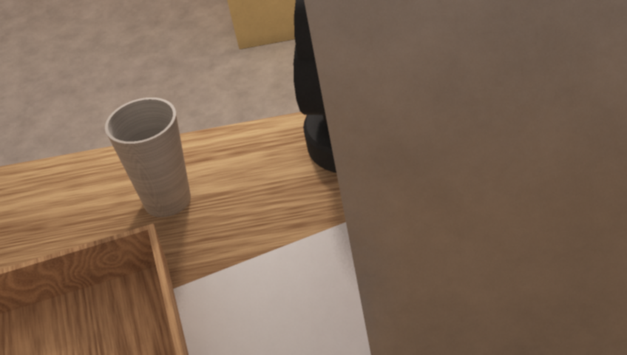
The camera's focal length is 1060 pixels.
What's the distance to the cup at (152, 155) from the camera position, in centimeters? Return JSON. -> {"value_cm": 107.7}
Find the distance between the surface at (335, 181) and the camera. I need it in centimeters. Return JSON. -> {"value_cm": 114.4}
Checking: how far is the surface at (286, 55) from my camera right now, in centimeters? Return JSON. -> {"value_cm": 297.3}
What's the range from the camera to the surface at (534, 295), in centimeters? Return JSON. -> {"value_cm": 79.5}
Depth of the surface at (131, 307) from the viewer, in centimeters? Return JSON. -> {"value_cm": 104.8}
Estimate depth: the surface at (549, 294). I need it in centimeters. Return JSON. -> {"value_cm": 79.4}
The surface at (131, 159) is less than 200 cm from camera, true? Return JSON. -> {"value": true}
